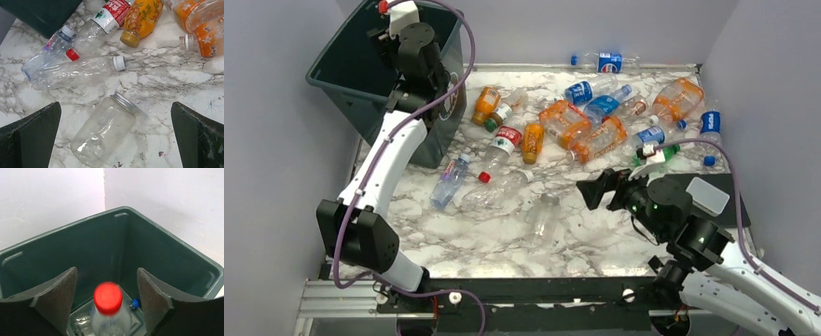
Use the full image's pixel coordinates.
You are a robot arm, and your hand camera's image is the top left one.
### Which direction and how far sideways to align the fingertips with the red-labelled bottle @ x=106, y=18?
0.028 meters left

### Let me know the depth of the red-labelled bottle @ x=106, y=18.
0.429 meters

